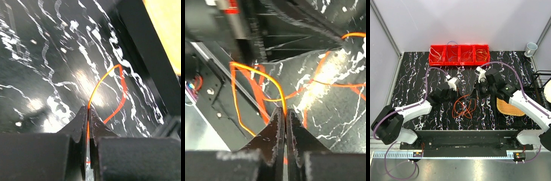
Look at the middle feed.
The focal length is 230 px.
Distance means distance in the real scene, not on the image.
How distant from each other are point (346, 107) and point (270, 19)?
0.198 m

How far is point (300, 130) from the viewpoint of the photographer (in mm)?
101

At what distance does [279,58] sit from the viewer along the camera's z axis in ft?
0.728

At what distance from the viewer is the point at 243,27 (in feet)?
0.542

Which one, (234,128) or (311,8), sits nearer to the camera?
(311,8)

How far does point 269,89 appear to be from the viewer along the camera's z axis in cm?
41.1

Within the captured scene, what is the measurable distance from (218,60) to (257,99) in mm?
133

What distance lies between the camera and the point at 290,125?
0.110 meters

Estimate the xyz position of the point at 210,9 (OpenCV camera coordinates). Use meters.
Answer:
(-0.043, -0.055, 0.150)

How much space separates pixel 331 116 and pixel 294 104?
68mm

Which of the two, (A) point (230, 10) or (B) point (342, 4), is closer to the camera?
(A) point (230, 10)

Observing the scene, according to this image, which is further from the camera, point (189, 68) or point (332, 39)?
point (189, 68)

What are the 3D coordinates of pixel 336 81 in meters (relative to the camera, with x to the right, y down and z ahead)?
(0.091, -0.013, 0.331)

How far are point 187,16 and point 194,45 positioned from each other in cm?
37.3

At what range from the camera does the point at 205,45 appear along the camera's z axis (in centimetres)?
51.1

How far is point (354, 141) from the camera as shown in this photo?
0.326 meters

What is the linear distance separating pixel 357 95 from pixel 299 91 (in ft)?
0.315

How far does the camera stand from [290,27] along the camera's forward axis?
0.193 m

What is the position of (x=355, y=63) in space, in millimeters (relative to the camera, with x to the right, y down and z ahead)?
(113, -38, 311)

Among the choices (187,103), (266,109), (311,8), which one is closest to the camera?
(311,8)

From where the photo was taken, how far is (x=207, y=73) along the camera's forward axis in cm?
50.1

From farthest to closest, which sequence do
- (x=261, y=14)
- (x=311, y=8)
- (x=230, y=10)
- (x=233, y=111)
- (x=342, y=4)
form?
(x=233, y=111)
(x=342, y=4)
(x=311, y=8)
(x=261, y=14)
(x=230, y=10)

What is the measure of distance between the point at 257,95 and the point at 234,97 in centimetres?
6.1
